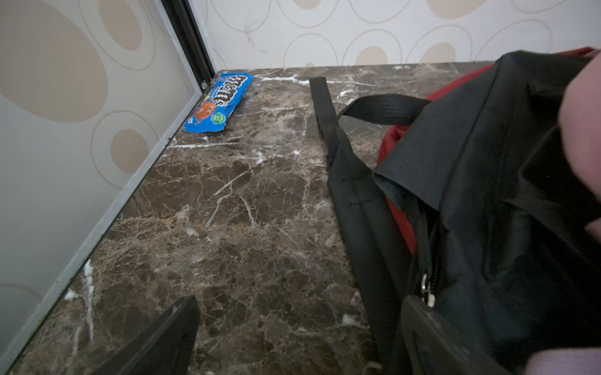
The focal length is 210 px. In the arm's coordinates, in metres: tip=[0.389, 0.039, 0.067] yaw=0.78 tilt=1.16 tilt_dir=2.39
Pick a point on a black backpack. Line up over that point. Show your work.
Black backpack: at (504, 194)
Going straight down, the gripper lands at: (306, 327)
Gap right in the image ≈ 0.121 m
Gap up in the image ≈ 0.052 m
Image right, in the arm's axes = (cos(yaw), sin(yaw)) = (cos(0.78), sin(0.78)) = (0.711, 0.703)
Image up, in the arm's axes = (-sin(yaw), cos(yaw)) = (-0.703, 0.711)
Move = gap right · image right + gap up · image up = 0.121 · (0.711, 0.703) + 0.052 · (-0.703, 0.711) = (0.049, 0.122) m
Goal = tip + move = (0.389, 0.039) + (0.049, 0.122) = (0.438, 0.161) m
Length of the move = √(0.049² + 0.122²) = 0.131 m
Lined up already (within 0.02 m)? 0.131 ≥ 0.02, so no
